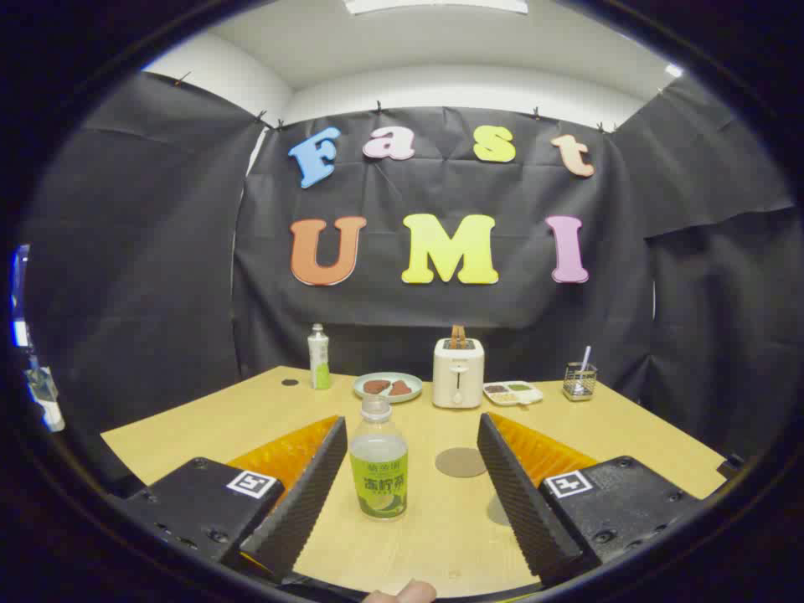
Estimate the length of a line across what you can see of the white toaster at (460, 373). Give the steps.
Real size: about 12.6 cm
Endpoints: (433, 373), (483, 373)
Apparent size = 483 - 433 = 50 px
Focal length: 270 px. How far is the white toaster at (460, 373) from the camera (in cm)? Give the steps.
Distance = focal length * real size / apparent size = 270 * 12.6 / 50 = 68.0 cm
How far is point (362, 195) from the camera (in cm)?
99.9
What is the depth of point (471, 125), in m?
0.998
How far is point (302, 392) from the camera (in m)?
0.704
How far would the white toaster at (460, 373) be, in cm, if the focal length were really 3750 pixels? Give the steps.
Distance = focal length * real size / apparent size = 3750 * 12.6 / 50 = 945.0 cm
